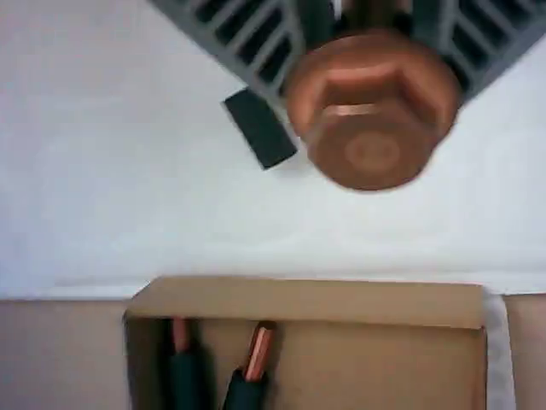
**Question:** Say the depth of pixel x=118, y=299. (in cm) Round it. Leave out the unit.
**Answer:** 33

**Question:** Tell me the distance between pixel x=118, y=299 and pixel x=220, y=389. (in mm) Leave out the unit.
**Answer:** 114

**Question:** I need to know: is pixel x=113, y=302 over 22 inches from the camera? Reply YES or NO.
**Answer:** NO

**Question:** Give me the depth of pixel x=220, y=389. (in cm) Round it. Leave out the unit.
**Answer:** 32

